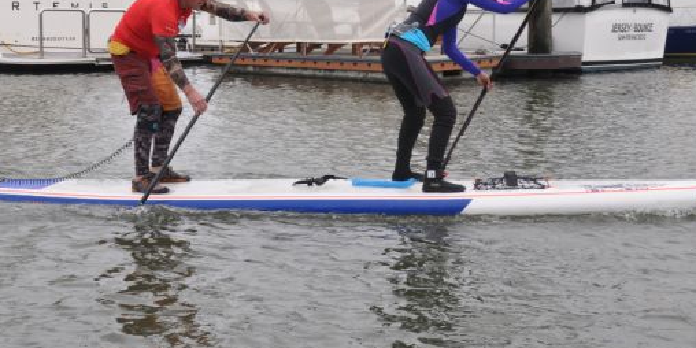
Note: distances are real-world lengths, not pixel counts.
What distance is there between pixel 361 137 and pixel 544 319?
677 cm

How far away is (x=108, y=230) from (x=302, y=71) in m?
13.2

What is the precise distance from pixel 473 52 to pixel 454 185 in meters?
14.0

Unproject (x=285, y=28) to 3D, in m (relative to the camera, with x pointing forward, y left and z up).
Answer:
(20.93, 1.28, 2.99)

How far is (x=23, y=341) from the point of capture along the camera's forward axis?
521 centimetres

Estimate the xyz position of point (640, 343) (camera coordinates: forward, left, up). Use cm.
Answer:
(528, -150, -87)

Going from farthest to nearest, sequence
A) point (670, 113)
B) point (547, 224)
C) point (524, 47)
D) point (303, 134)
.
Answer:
point (524, 47), point (670, 113), point (303, 134), point (547, 224)

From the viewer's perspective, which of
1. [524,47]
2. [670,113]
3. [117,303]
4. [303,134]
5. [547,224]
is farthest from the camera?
[524,47]

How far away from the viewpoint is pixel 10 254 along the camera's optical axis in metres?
6.84

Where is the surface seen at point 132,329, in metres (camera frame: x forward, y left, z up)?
(5.39, 1.14, -0.82)

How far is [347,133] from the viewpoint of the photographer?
1254 cm

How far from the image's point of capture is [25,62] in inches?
788

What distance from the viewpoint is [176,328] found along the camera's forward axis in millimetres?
5420

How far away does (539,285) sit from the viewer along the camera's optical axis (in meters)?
6.27

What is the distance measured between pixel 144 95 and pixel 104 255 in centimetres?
183

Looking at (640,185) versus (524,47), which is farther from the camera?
(524,47)

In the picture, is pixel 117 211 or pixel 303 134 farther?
pixel 303 134

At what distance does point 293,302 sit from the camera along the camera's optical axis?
19.3ft

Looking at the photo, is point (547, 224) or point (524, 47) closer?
point (547, 224)

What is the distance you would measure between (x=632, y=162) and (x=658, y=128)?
9.29 ft

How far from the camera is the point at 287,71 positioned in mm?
20717

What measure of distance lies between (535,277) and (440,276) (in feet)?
1.94

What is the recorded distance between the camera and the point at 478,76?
8054mm
